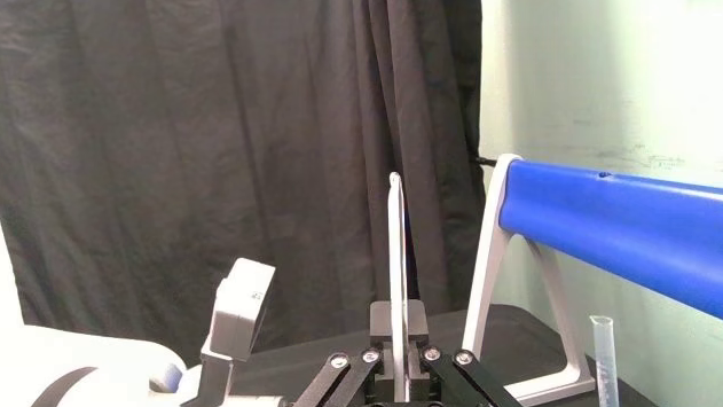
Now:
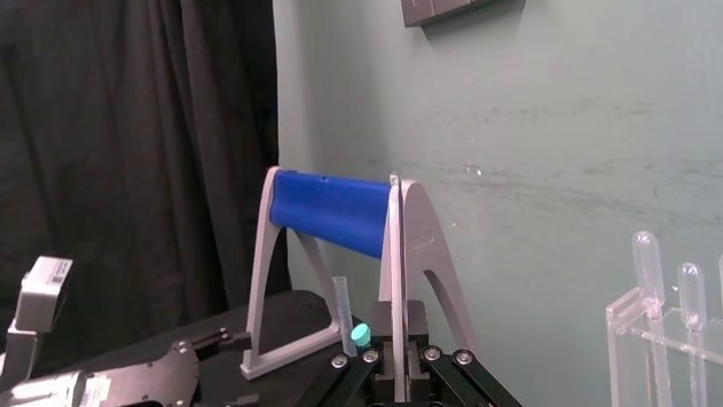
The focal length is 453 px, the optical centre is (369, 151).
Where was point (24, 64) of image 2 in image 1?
[241, 45]
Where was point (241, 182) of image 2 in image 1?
[443, 170]
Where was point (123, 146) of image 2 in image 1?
[322, 125]
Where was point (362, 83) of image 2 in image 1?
[596, 53]
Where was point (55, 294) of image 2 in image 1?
[253, 317]
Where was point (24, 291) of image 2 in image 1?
[218, 309]
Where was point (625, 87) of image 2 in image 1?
out of view
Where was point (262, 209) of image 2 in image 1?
[490, 208]
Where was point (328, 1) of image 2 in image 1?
out of view
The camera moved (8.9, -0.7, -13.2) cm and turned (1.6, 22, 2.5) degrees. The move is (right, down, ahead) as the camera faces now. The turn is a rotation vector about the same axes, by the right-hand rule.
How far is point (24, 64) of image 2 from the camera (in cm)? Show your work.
Same point in image 1: (241, 45)
Lens distortion: small
Without the rotation = (241, 45) rotated by (-1.6, -22, -2.5) degrees = (14, 48)
Parallax in y = 48 - 64 = -16 px
Pixels from centre = 48 - 151 = -103 px
Depth = (focal length * move down - pixels from centre * move ahead) / parallax = (453 * (-0.7) - (-103) * (-13.2)) / (-16) = (-317.1 - 1359.6) / (-16) = -1676.7 / (-16) = 104.8 cm
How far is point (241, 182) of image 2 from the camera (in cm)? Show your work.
Same point in image 1: (443, 170)
Lens distortion: small
Without the rotation = (443, 170) rotated by (-1.6, -22, -2.5) degrees = (268, 184)
Parallax in x = 268 - 241 = 27 px
Pixels from centre = 268 - 369 = -101 px
Depth = (focal length * move right - pixels from centre * move ahead) / parallax = (453 * 8.9 - (-101) * (-13.2)) / 27 = (4031.7 - 1333.2) / 27 = 2698.5 / 27 = 99.9 cm
